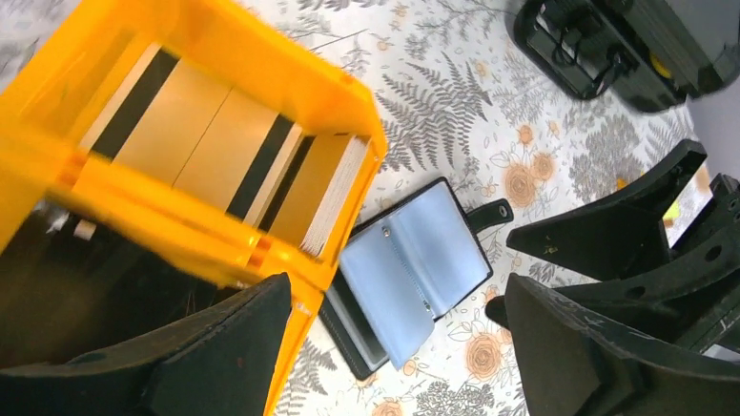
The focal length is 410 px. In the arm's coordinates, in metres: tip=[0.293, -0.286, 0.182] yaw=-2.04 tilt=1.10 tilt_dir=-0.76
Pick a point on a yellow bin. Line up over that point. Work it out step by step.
Yellow bin: at (54, 100)
Where the gripper would land: (308, 289)
Gap right in the picture ~ -0.129 m
Gap up in the picture ~ 0.086 m
Picture right, in the arm's axes = (cos(yaw), sin(yaw)) = (cos(-2.04), sin(-2.04)) = (-0.452, -0.892)
Picture up, in the arm's axes = (-sin(yaw), cos(yaw)) = (0.892, -0.452)
Move = gap right * picture right + gap up * picture up = -0.129 * (-0.452, -0.892) + 0.086 * (0.892, -0.452) = (0.135, 0.076) m
Goal = tip + move = (0.293, -0.286) + (0.135, 0.076) = (0.428, -0.210) m
Length of the move = sqrt(0.135**2 + 0.076**2) = 0.155 m
Lined up before moving (within 0.02 m)? 0.155 >= 0.02, so no
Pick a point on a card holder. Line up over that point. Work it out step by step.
Card holder: at (414, 264)
Where the gripper would land: (308, 289)
Gap right in the picture ~ 0.100 m
Gap up in the picture ~ 0.022 m
Picture right, in the arm's axes = (cos(yaw), sin(yaw)) = (cos(-2.04), sin(-2.04)) = (-0.452, -0.892)
Picture up, in the arm's axes = (-sin(yaw), cos(yaw)) = (0.892, -0.452)
Move = gap right * picture right + gap up * picture up = 0.100 * (-0.452, -0.892) + 0.022 * (0.892, -0.452) = (-0.026, -0.099) m
Goal = tip + move = (0.293, -0.286) + (-0.026, -0.099) = (0.267, -0.385) m
Length of the move = sqrt((-0.026)**2 + (-0.099)**2) = 0.102 m
Lined up before moving (within 0.02 m)? 0.102 >= 0.02, so no
